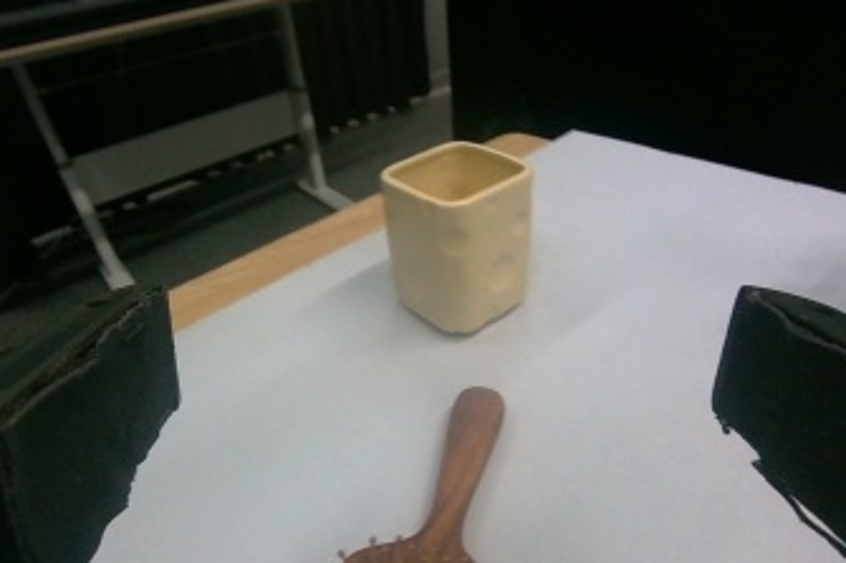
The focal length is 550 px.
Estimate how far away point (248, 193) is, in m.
2.149
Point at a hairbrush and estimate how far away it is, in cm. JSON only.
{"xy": [425, 559], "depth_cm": 24.7}
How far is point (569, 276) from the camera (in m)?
0.444
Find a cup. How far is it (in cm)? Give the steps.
Position in the image: (440, 276)
Edges: (457, 142), (457, 331)
Size in the image = 331 − 142 = 189 px
True size ≈ 13.8 cm
Depth = focal length × true size / size in the image = 550 × 13.8 / 189 = 40.2 cm
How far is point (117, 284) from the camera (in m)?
1.660
